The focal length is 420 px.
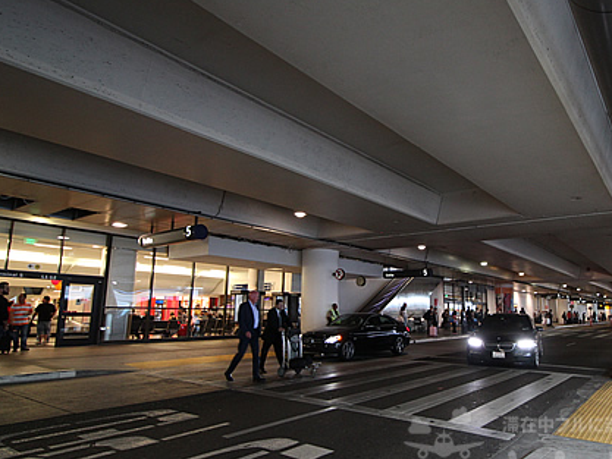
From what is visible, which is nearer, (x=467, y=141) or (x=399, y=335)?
(x=467, y=141)

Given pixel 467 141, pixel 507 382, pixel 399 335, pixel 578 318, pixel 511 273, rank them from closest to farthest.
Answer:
pixel 467 141 → pixel 507 382 → pixel 399 335 → pixel 511 273 → pixel 578 318

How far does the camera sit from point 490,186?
10069 mm

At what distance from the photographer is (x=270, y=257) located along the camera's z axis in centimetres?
2099

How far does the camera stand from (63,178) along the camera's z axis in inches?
448

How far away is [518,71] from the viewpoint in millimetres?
5355

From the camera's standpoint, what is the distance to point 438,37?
4.94 m

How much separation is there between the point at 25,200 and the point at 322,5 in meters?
13.5

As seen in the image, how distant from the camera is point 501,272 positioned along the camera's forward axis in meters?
32.0

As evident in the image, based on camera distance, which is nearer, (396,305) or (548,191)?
(548,191)

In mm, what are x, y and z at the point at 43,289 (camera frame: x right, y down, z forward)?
(-11255, 2676, 20294)

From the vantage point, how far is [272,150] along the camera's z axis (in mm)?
8723

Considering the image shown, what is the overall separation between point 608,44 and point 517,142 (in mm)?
4260

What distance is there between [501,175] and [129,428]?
8.55 meters

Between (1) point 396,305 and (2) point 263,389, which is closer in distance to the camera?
(2) point 263,389

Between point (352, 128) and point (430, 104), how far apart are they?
2952 millimetres

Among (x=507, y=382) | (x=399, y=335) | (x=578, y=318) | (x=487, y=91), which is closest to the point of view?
(x=487, y=91)

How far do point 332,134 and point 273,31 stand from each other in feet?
15.2

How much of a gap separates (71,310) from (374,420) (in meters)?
16.8

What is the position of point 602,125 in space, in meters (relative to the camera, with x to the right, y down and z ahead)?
(5.86, -2.07, 7.70)

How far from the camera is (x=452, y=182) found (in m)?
12.9

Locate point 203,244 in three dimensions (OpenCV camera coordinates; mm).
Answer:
(-4248, 657, 18932)

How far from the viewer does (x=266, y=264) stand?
21677 millimetres
